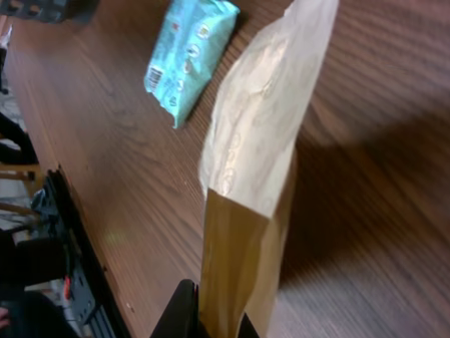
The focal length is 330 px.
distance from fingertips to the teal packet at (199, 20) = 24.4 centimeters
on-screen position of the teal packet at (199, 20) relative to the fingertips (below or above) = above
